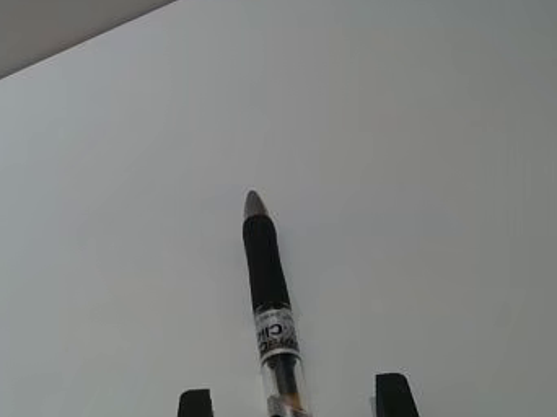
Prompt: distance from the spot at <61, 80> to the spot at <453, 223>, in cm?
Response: 19.8 cm

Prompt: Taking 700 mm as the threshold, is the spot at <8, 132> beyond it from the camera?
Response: no

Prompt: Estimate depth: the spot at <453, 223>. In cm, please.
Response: 23.5 cm

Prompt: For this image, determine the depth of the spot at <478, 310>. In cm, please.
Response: 21.0 cm

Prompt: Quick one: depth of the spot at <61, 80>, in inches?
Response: 12.2 in

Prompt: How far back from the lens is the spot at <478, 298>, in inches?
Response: 8.4 in

